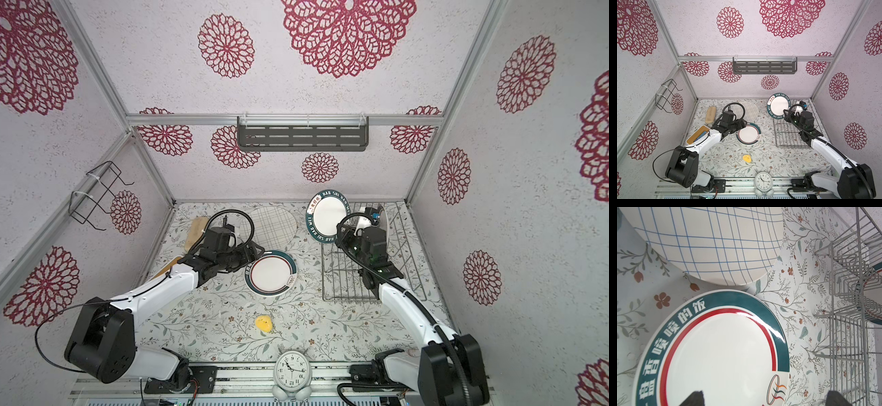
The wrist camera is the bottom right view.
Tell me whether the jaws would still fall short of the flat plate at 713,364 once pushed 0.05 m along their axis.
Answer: Yes.
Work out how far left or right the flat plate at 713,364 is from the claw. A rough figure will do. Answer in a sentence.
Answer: The lateral shift required before the jaws line up with the flat plate at 713,364 is 0.07 m to the left.
